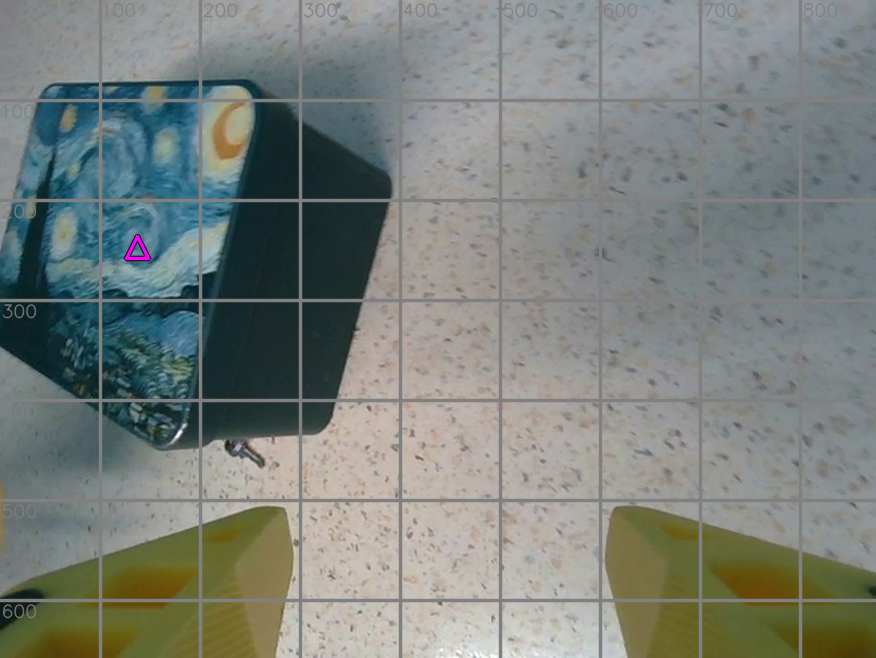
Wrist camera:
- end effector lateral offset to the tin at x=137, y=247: 12 cm left
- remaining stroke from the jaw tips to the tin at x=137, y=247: 12 cm
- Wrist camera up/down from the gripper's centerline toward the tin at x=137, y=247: up
